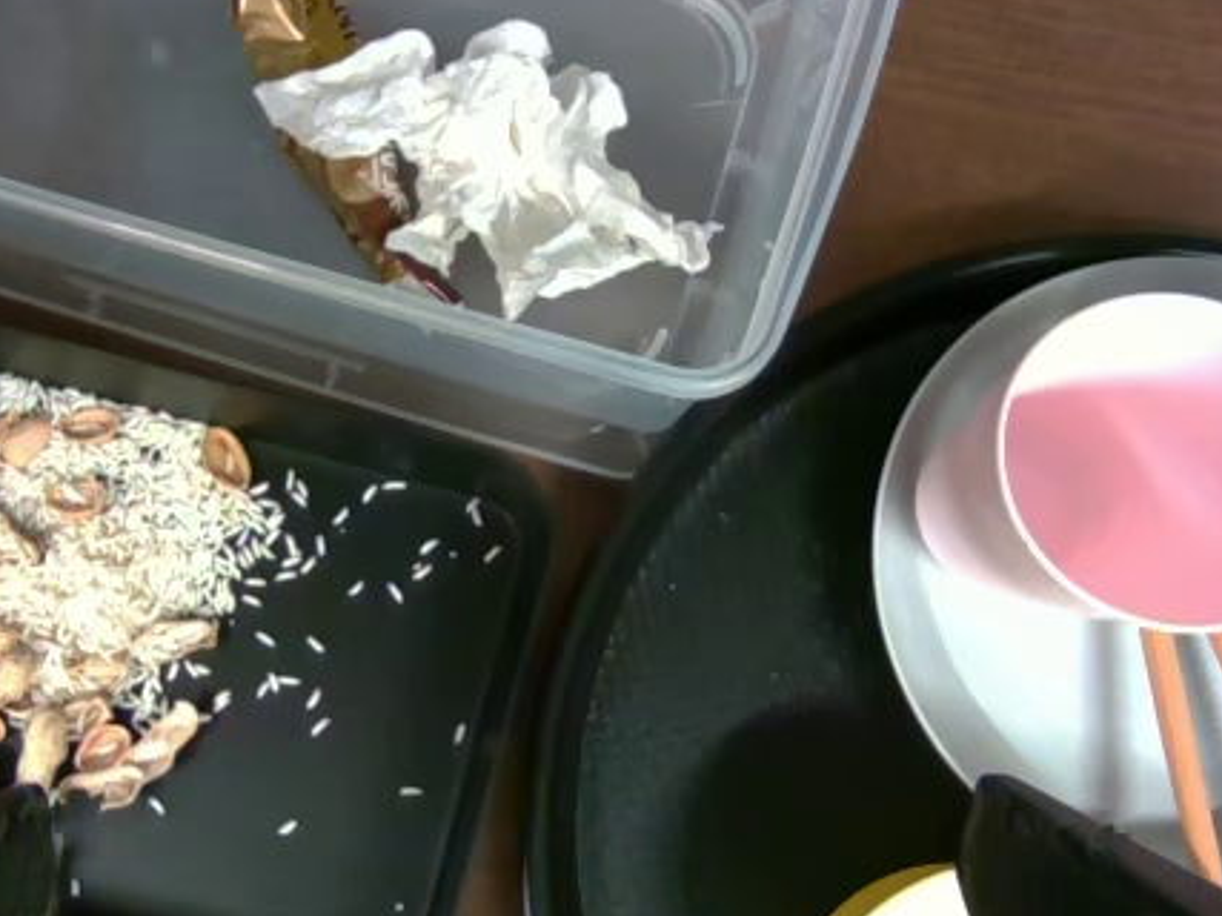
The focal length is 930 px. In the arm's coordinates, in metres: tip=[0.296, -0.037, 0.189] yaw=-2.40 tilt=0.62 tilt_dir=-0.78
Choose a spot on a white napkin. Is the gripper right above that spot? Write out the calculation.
White napkin: pixel (496, 127)
Where the gripper would land: (538, 719)
Offset right in the picture ≈ -0.012 m
Offset up in the picture ≈ 0.169 m
Picture right, in the arm's axes = (cos(yaw), sin(yaw)) = (cos(-2.40), sin(-2.40)) = (-0.737, -0.675)
Picture up, in the arm's axes = (-sin(yaw), cos(yaw)) = (0.675, -0.737)
Move = offset right × picture right + offset up × picture up = -0.012 × (-0.737, -0.675) + 0.169 × (0.675, -0.737) = (0.123, -0.116) m
Goal = tip + move = (0.296, -0.037) + (0.123, -0.116) = (0.419, -0.153) m
Distance to move = √(0.123² + (-0.116)²) = 0.169 m
Lined up (within 0.02 m)? 0.169 ≥ 0.02, so no
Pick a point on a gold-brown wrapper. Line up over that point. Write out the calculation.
Gold-brown wrapper: pixel (319, 38)
Where the gripper would land: (538, 719)
Offset right in the picture ≈ -0.072 m
Offset up in the picture ≈ 0.215 m
Picture right, in the arm's axes = (cos(yaw), sin(yaw)) = (cos(-2.40), sin(-2.40)) = (-0.737, -0.675)
Picture up, in the arm's axes = (-sin(yaw), cos(yaw)) = (0.675, -0.737)
Move = offset right × picture right + offset up × picture up = -0.072 × (-0.737, -0.675) + 0.215 × (0.675, -0.737) = (0.198, -0.110) m
Goal = tip + move = (0.296, -0.037) + (0.198, -0.110) = (0.494, -0.147) m
Distance to move = √(0.198² + (-0.110)²) = 0.227 m
Lined up before the move (within 0.02 m)? 0.227 ≥ 0.02, so no
